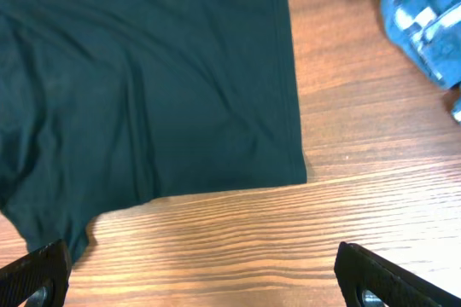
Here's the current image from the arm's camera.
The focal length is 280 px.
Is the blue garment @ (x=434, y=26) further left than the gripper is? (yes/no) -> No.
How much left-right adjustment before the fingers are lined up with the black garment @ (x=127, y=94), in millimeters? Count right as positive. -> -126
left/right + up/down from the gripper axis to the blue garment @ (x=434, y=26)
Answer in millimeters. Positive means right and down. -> (250, -72)
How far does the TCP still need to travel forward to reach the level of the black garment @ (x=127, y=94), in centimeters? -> 34.5
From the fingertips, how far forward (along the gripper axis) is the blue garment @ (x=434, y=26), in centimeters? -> 26.6
